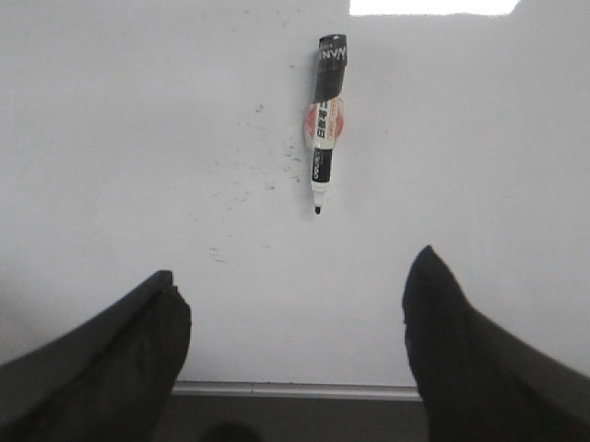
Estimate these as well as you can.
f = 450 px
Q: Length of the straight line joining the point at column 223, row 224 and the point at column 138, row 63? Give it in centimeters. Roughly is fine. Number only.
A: 15
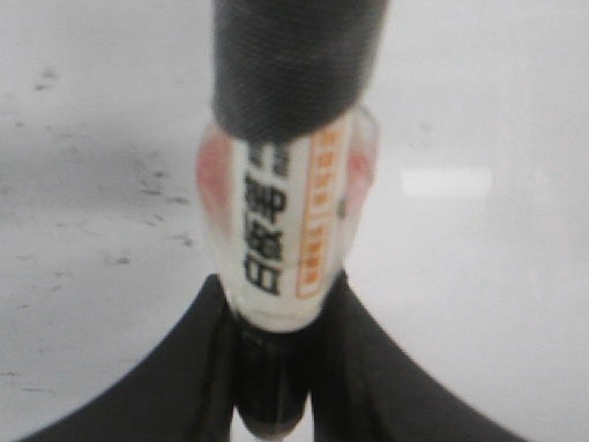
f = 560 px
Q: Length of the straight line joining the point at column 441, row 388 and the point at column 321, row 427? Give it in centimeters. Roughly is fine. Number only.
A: 3
